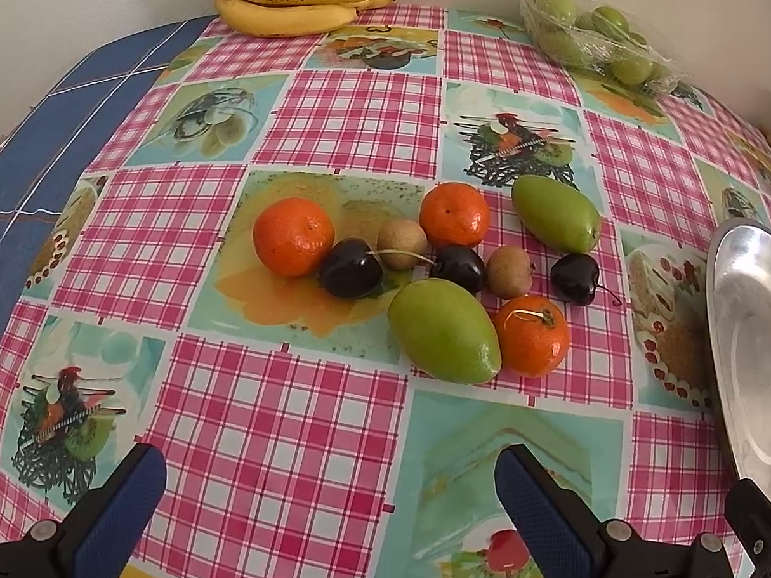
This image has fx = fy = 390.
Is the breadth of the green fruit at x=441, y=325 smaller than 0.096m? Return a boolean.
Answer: true
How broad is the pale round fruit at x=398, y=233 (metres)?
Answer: 0.025m
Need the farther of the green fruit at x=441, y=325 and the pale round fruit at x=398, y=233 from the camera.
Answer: the pale round fruit
